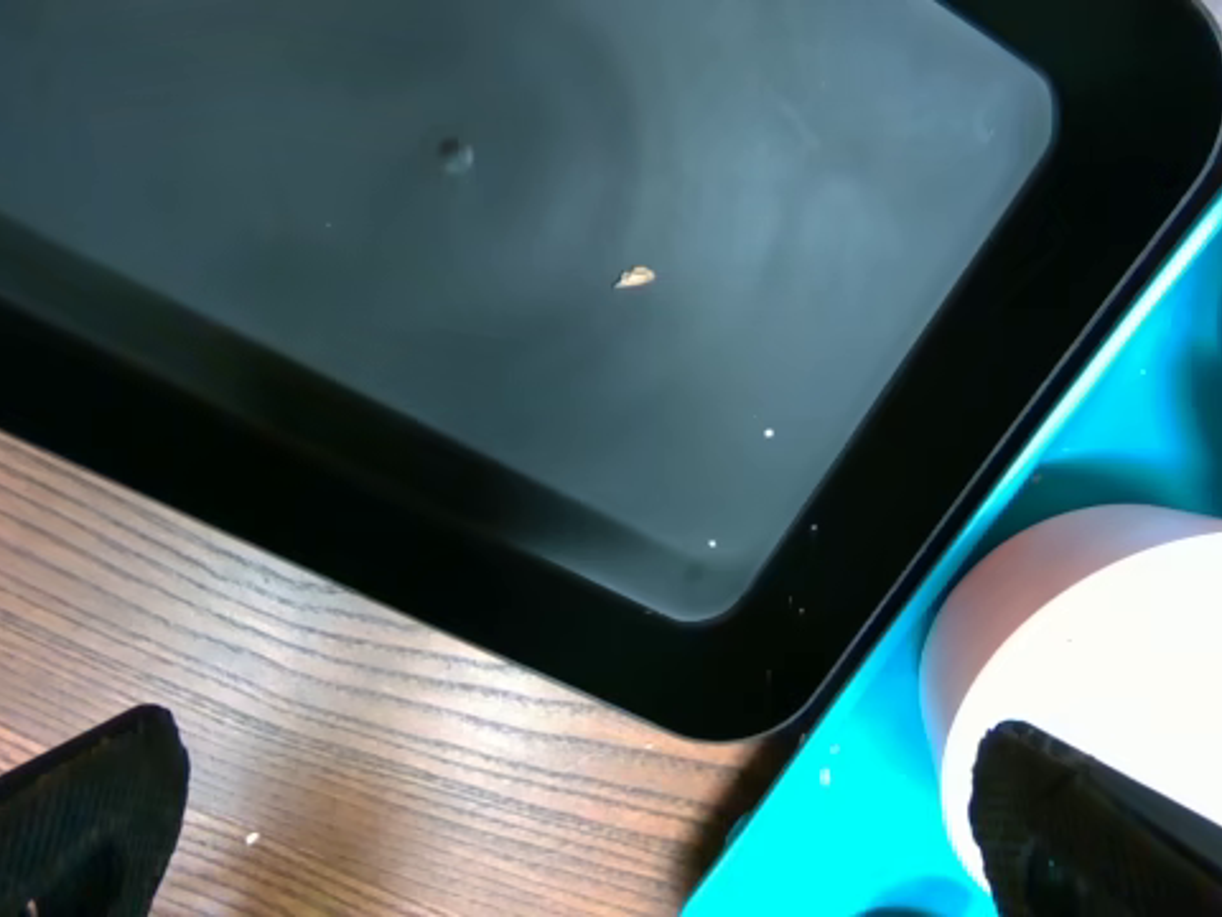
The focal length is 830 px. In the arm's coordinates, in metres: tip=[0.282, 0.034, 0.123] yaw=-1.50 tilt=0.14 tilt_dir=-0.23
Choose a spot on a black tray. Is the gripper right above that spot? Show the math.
Black tray: pixel (141, 385)
Spot straight below the gripper: (558, 436)
Gap right in the picture: about -0.104 m
Gap up in the picture: about 0.014 m
Picture right, in the arm's axes = (cos(yaw), sin(yaw)) = (cos(-1.50), sin(-1.50)) = (0.071, -0.997)
Picture up, in the arm's axes = (-sin(yaw), cos(yaw)) = (0.997, 0.071)
Move = gap right * picture right + gap up * picture up = -0.104 * (0.071, -0.997) + 0.014 * (0.997, 0.071) = (0.007, 0.105) m
Target = tip + move = (0.282, 0.034) + (0.007, 0.105) = (0.289, 0.139) m
Length of the move = sqrt(0.007^2 + 0.105^2) = 0.105 m
Lined up (within 0.02 m)? 0.105 >= 0.02, so no
